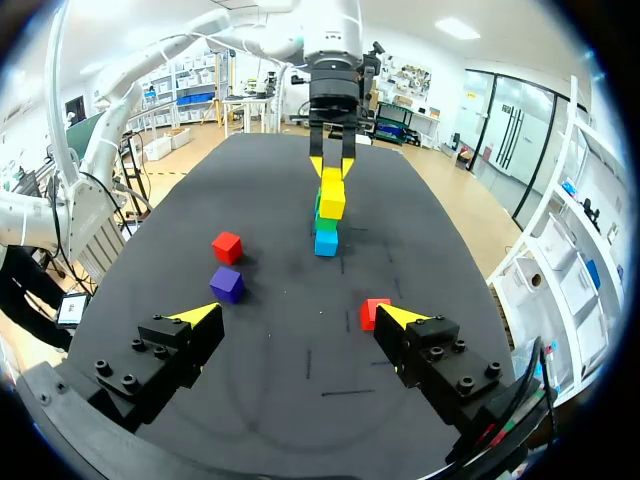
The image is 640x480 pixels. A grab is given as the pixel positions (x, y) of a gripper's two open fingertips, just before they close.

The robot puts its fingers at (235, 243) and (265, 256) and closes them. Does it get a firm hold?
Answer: No

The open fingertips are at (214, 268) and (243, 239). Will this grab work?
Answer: Yes

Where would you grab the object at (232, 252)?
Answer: [[214, 269], [241, 237]]

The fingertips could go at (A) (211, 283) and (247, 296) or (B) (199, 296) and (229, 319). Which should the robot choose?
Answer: A

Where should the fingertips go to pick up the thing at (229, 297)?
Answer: [[207, 275], [256, 299]]

